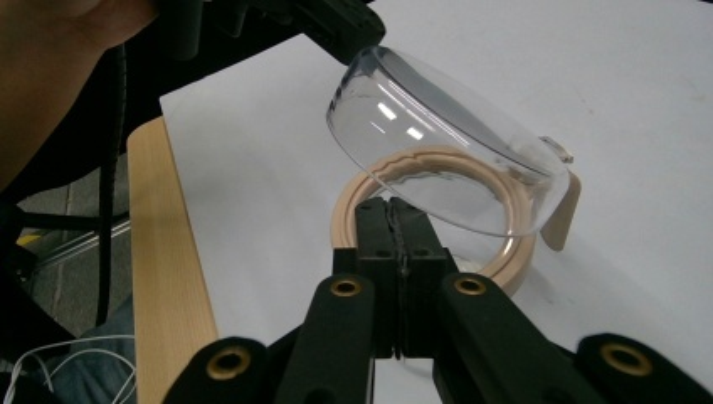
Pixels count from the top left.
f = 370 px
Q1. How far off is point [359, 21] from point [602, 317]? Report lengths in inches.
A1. 7.8 in

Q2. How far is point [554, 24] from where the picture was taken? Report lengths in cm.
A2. 37.0 cm.

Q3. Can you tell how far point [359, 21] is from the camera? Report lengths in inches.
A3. Point [359, 21] sits about 6.9 in away.

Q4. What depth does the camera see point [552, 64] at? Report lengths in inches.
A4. The depth is 13.0 in.

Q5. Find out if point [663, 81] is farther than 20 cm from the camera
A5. yes

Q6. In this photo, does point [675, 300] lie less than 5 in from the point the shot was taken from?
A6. no

